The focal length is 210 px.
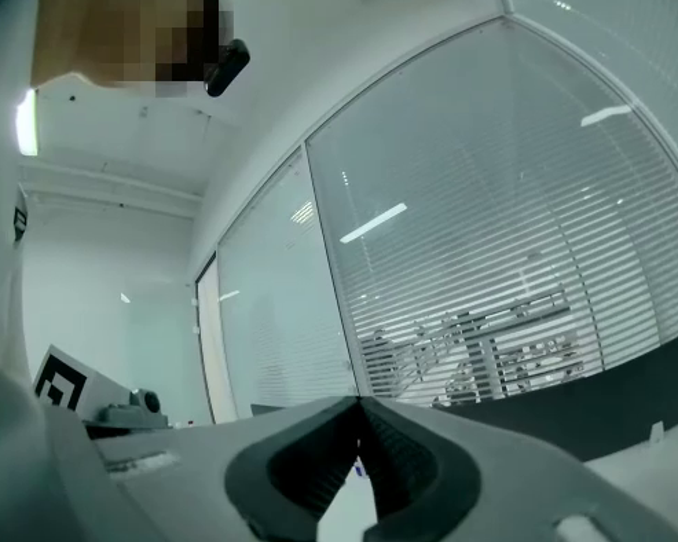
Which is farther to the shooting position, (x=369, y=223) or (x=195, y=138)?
(x=195, y=138)

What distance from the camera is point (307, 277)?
3.019ft

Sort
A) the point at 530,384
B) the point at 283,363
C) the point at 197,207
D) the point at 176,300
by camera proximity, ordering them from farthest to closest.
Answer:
the point at 197,207
the point at 176,300
the point at 283,363
the point at 530,384

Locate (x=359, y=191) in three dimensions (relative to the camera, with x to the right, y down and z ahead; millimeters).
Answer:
(78, -314, 802)

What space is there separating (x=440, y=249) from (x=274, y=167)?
113.2 cm

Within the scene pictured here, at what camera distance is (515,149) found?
1.469ft

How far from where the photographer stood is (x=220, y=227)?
1688 millimetres

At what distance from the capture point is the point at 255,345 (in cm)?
115.7

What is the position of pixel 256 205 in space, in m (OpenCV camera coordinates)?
(-0.558, -0.443, 1.358)

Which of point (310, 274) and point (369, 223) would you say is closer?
point (369, 223)

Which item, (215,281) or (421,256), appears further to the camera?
(215,281)

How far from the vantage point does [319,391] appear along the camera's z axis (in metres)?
0.79

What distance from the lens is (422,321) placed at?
1.898 ft

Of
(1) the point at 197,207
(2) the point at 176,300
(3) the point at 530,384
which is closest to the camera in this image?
(3) the point at 530,384

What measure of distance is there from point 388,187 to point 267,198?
84.8 cm

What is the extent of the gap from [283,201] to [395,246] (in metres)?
0.75

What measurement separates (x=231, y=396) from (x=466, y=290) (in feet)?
5.46

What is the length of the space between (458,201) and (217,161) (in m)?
2.59

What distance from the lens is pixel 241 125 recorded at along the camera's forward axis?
190.3 centimetres

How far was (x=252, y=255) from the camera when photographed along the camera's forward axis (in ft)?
4.23

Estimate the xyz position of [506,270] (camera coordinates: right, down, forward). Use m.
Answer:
(0.436, -0.010, 0.445)

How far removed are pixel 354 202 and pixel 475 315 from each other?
1.958 feet

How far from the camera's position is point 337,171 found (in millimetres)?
900
